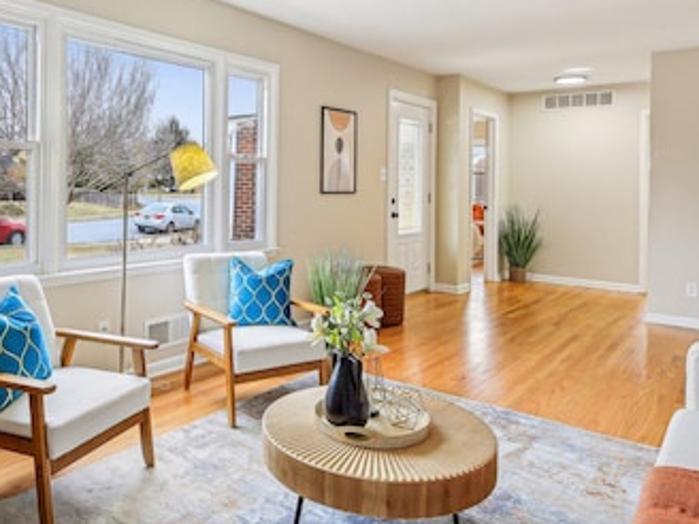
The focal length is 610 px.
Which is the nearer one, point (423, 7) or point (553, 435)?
point (553, 435)

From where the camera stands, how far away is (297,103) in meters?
4.81

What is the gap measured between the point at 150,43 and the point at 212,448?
237cm

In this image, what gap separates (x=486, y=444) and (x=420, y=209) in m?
4.85

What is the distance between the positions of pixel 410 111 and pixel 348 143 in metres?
1.34

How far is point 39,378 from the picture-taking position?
7.61ft

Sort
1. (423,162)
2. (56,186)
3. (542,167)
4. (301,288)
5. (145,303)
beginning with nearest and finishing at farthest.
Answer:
1. (56,186)
2. (145,303)
3. (301,288)
4. (423,162)
5. (542,167)

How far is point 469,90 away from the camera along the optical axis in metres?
7.12

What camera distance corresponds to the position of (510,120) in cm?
818

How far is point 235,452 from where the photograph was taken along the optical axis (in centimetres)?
284

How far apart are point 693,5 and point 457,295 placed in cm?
366

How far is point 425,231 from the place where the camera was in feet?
22.8

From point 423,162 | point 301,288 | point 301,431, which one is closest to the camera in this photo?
point 301,431

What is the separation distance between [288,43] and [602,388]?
3253mm

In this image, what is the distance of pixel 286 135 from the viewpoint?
4729 mm

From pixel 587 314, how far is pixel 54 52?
5.31m

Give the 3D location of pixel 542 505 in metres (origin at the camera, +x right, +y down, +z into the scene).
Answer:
(0.72, 0.91, 2.58)

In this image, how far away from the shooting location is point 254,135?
452 centimetres

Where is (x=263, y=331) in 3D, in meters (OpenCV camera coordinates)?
(-0.50, 0.37, 3.44)

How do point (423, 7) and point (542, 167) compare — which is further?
point (542, 167)

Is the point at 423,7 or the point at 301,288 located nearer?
the point at 423,7

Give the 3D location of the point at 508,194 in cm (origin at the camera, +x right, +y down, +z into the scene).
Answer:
(204, -93, 827)

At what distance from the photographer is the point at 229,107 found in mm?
4224
